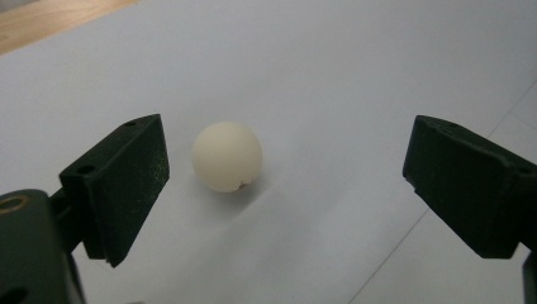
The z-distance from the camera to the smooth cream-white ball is 0.142 m.
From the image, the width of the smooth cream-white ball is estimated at 0.037 m.
